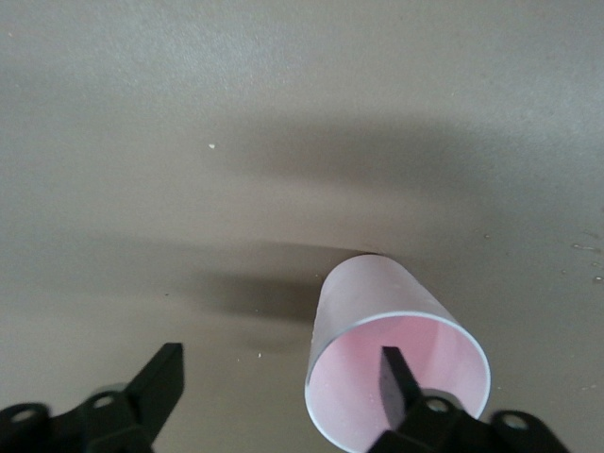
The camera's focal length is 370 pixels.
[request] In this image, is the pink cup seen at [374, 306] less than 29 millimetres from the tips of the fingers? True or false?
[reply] False
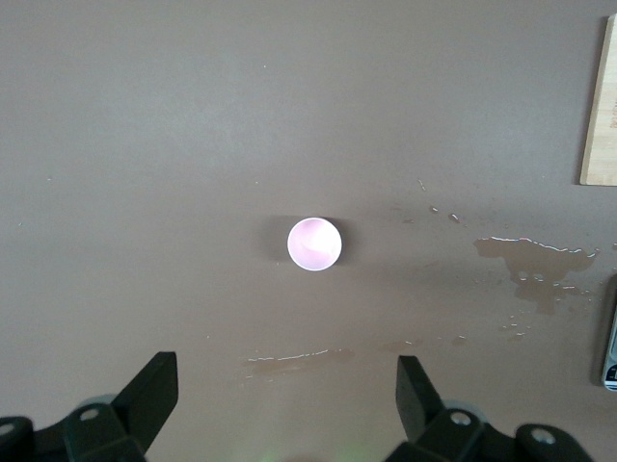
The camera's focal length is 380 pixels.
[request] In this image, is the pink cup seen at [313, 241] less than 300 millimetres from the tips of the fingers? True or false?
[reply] False
